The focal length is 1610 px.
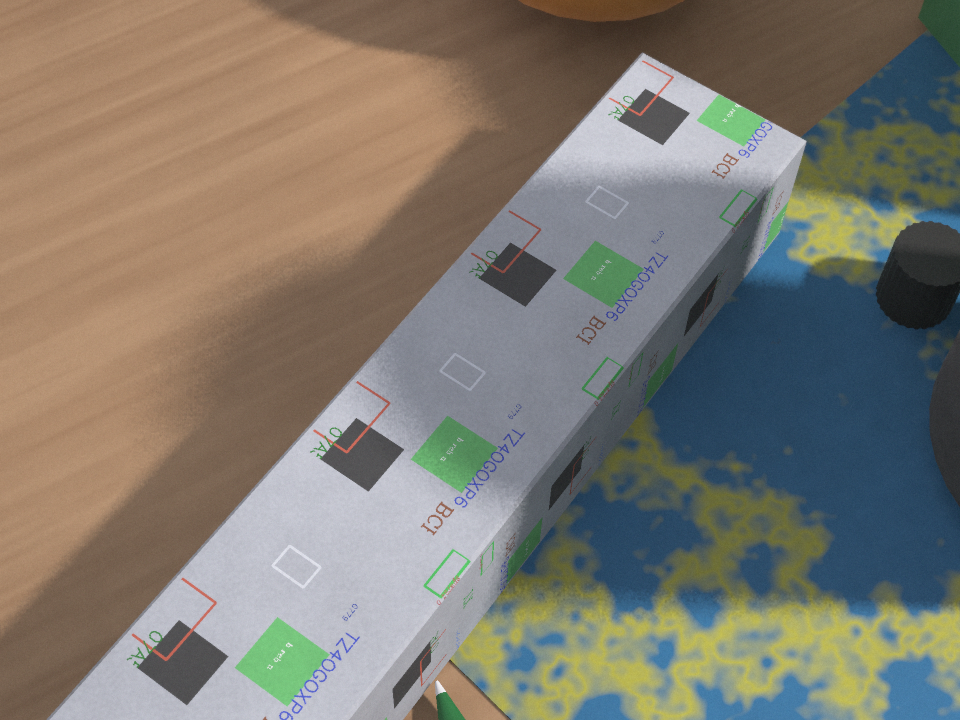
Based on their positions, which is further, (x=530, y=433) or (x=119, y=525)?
(x=119, y=525)

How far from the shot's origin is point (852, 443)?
351 mm

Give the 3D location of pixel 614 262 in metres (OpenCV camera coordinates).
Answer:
(0.028, -0.020, 0.332)

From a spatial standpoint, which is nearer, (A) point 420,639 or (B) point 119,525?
(A) point 420,639

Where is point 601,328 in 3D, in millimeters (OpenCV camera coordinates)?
(24, -6, 323)

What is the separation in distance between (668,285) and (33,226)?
0.153m

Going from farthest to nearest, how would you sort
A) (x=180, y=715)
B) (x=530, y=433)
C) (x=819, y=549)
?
(x=819, y=549), (x=530, y=433), (x=180, y=715)

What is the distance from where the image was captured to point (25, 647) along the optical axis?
0.325 metres

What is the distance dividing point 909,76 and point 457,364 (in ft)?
0.526

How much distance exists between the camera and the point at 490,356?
32.0 cm

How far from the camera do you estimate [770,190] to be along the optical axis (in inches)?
13.59

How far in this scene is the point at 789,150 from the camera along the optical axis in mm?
347

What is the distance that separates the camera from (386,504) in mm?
302

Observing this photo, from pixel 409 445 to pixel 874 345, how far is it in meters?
0.119

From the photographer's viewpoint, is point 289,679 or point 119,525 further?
point 119,525

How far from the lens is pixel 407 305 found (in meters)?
0.369

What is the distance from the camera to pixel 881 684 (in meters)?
0.323

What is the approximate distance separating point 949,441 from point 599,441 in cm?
7.3

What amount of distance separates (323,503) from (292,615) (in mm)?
23

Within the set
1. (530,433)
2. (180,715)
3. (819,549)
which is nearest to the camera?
(180,715)

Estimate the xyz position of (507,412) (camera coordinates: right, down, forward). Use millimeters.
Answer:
(5, 10, 313)

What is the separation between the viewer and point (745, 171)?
0.344 metres

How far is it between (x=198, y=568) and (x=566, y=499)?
8.2 cm
